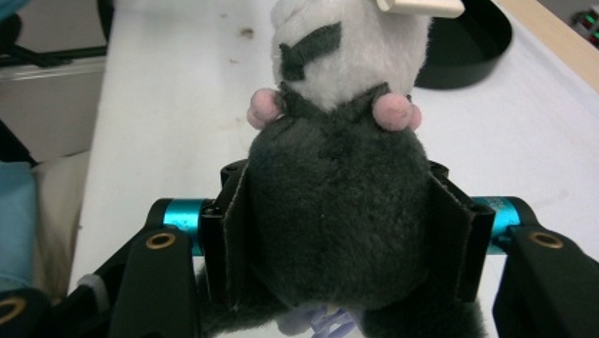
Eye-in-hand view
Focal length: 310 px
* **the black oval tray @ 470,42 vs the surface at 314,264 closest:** The surface at 314,264
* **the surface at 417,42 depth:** 2.8 inches
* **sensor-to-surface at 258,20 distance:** 15.8 inches
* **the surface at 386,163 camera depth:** 2.6 inches
